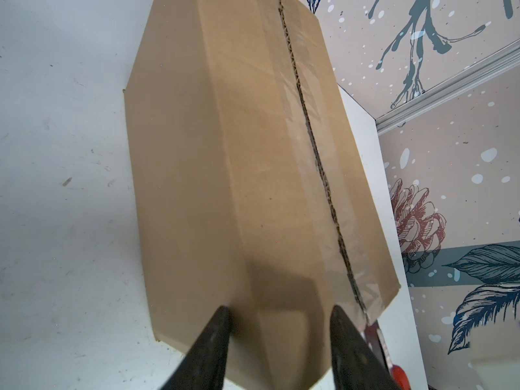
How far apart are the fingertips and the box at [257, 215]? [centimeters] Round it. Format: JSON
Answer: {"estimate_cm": 4}
